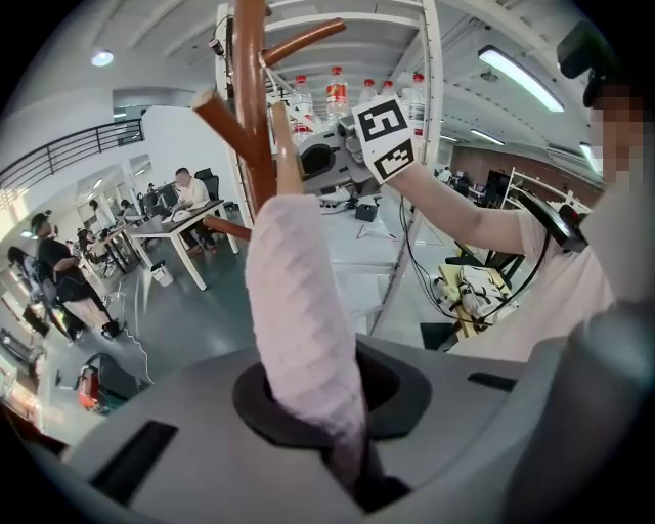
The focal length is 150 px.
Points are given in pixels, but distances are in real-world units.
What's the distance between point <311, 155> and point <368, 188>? 10.0cm
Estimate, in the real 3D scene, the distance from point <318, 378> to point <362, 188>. 21.3cm
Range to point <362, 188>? 19.8cm
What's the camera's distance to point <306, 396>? 5.3cm
